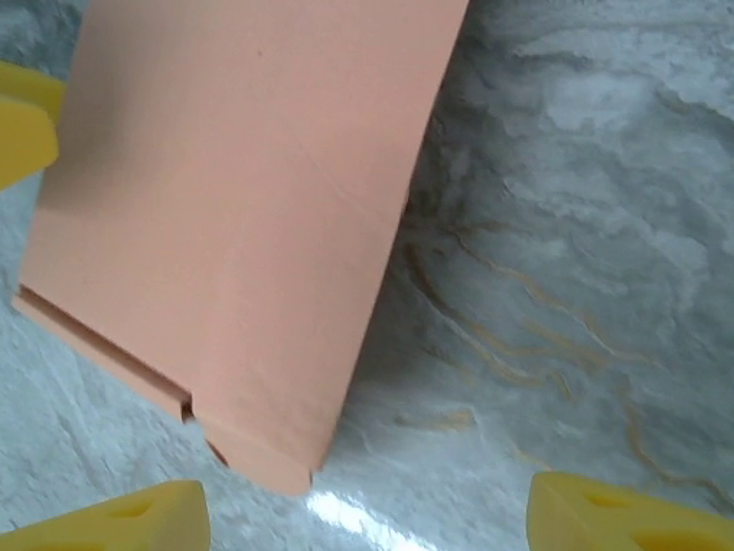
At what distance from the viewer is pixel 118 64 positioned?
0.584 ft

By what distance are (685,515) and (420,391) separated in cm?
8.9

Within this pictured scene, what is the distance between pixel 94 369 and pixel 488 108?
19.0 cm

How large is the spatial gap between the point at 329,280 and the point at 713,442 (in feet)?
0.300

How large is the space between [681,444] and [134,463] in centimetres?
18.9

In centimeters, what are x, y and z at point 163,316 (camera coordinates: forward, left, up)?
(15.6, 5.7, -1.2)

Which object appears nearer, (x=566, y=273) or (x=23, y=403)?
(x=566, y=273)

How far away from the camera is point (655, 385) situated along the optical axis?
127 millimetres

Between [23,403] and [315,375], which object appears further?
[23,403]

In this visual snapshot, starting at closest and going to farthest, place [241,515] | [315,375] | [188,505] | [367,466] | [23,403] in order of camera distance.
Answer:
[188,505] → [315,375] → [367,466] → [241,515] → [23,403]

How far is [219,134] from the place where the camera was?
15.1 cm

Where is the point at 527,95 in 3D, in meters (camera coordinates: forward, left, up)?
(0.152, -0.043, 0.048)

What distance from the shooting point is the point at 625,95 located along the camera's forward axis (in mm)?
138

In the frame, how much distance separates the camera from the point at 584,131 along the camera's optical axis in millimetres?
143

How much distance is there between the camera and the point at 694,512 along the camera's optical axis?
0.242 feet

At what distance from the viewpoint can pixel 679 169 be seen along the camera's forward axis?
0.130 metres

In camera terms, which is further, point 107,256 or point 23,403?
point 23,403

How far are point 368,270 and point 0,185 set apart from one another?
99 millimetres

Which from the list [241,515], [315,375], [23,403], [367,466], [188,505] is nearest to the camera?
[188,505]

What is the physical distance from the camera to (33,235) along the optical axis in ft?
0.644

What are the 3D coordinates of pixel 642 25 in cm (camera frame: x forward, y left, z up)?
(13.8, -6.7, 6.1)

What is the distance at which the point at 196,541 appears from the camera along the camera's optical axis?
8.9cm

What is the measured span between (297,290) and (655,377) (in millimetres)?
85
